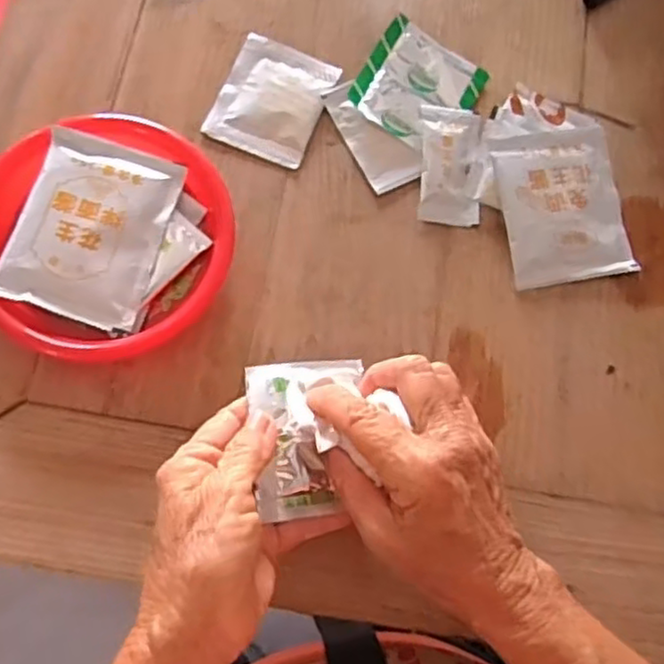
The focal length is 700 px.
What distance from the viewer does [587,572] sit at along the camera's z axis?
38.8cm

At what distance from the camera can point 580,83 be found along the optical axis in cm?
46.5

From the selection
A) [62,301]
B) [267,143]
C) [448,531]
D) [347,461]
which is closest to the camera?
[448,531]

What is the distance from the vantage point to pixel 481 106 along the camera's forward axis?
1.480 feet

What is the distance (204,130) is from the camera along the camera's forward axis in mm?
434

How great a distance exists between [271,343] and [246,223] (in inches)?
2.95

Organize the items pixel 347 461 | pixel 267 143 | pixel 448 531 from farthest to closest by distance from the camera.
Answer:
pixel 267 143 → pixel 347 461 → pixel 448 531

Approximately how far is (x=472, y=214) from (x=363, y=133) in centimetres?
8.5

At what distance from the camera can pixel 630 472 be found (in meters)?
0.40

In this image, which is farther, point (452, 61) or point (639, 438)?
point (452, 61)

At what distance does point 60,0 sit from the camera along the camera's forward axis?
1.477 feet

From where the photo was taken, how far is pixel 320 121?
1.451 ft

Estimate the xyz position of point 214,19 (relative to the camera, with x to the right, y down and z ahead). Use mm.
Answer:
(-77, -206, 455)

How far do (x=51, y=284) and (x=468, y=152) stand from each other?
0.26 m

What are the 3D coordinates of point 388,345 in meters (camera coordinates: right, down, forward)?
(0.033, 0.008, 0.414)

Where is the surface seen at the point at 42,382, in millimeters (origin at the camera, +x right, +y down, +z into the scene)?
(-160, 27, 394)

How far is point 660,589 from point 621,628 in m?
0.03

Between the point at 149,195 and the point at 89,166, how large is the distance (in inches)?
1.43

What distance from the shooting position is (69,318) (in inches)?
15.22

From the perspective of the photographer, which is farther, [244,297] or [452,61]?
[452,61]

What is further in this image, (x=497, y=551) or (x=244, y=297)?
(x=244, y=297)

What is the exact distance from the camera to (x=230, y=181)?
0.43m
